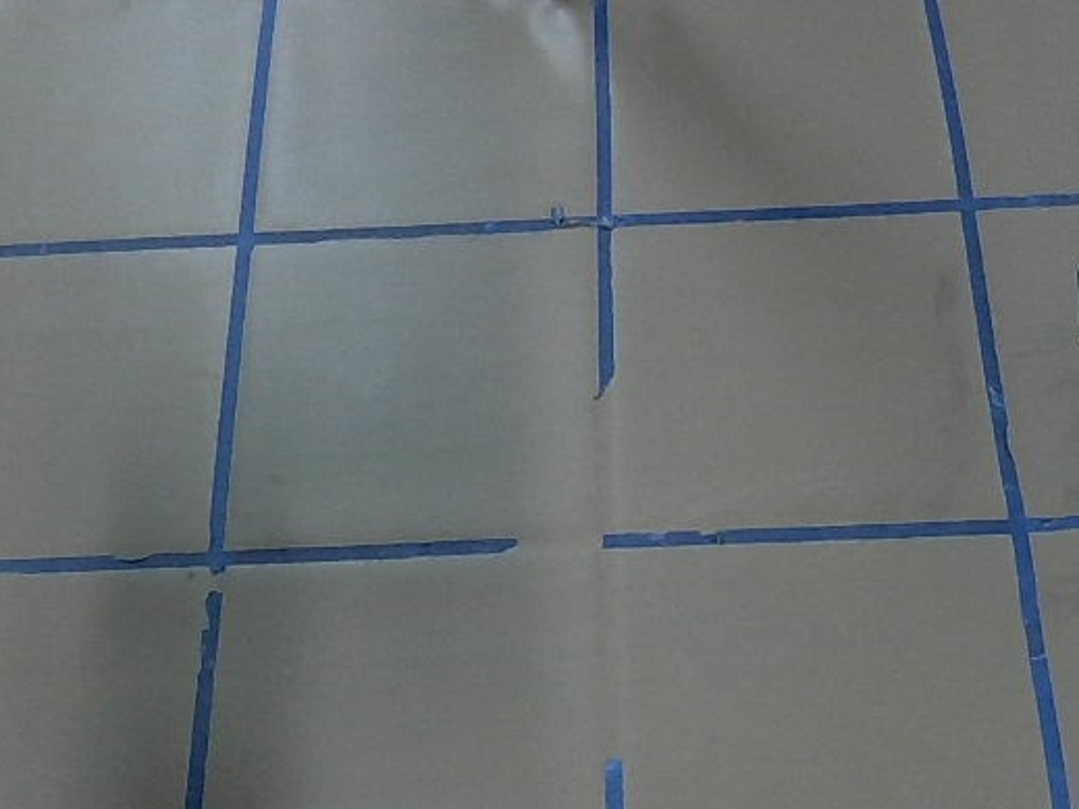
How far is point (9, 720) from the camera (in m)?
0.859
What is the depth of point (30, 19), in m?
1.089
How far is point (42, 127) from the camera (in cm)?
104.3
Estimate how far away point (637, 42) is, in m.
1.043
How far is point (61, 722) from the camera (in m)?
0.858
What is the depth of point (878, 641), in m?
0.846
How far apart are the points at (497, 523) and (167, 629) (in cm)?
20.9
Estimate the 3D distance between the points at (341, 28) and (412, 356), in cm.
29.5
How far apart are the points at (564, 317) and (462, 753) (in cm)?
30.1
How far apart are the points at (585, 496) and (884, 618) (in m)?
0.196
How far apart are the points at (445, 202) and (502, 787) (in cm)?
41.4
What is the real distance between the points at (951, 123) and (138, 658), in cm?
64.4
